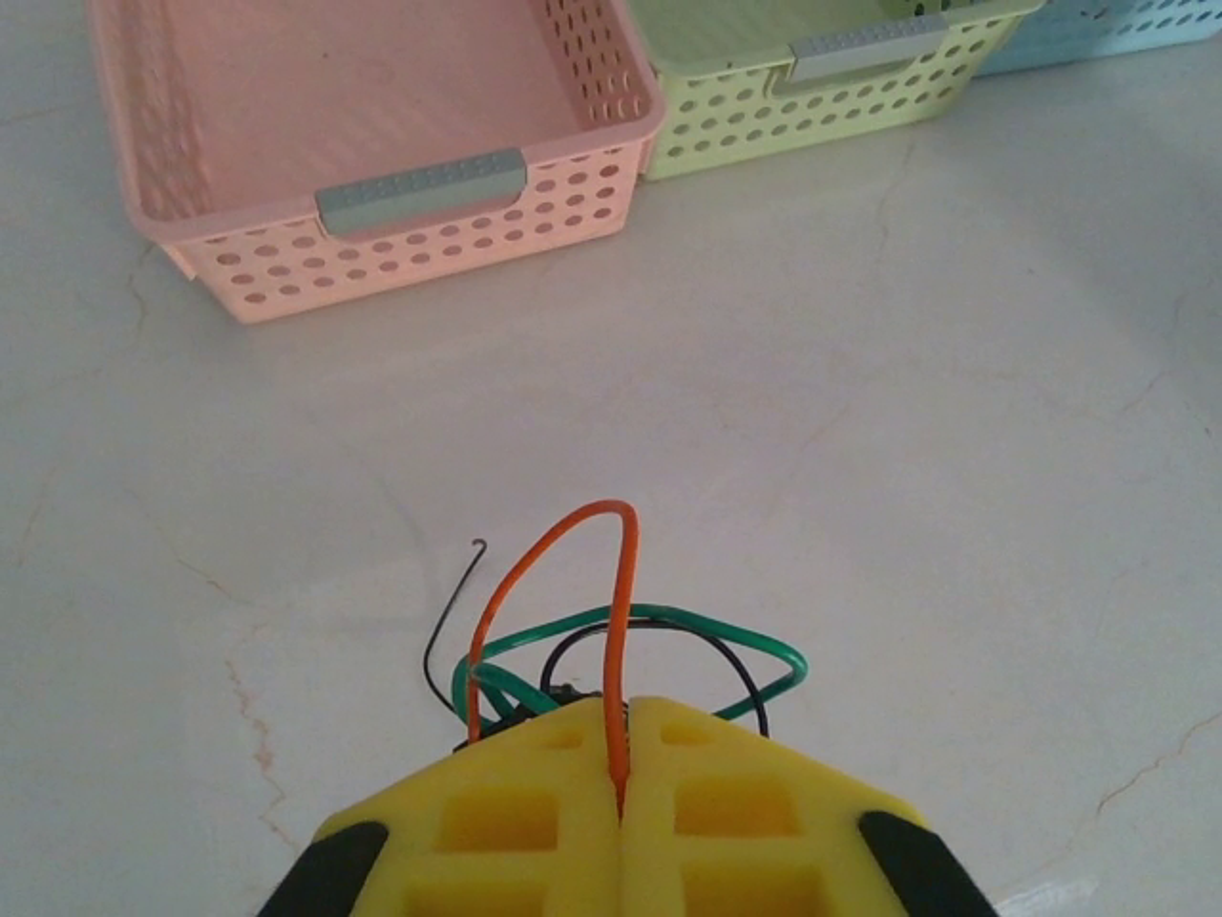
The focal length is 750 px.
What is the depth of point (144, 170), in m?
0.285
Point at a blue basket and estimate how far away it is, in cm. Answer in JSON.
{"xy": [1072, 29], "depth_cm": 42.2}
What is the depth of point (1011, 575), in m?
0.336
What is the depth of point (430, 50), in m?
0.408
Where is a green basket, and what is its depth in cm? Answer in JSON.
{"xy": [760, 77], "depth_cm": 33.9}
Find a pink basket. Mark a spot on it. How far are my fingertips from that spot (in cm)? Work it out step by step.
Where the fingertips would meet: at (624, 737), depth ≈ 9.4 cm
Pink basket: at (325, 151), depth ≈ 37.9 cm
Forward = object depth - fingertip depth = 37.9 - 9.4 = 28.5 cm
Right of the fingertips ≈ -14.7 cm
Down from the fingertips ≈ -19.0 cm
Distance = sqrt(forward^2 + right^2 + down^2) = sqrt(28.5^2 + (-14.7)^2 + (-19.0)^2) = 37.3 cm
